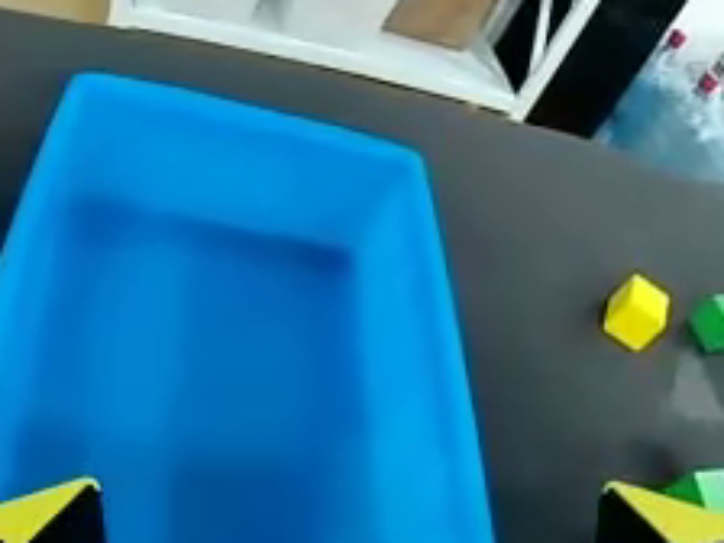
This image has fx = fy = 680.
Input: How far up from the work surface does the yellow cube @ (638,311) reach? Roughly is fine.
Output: 30 millimeters.
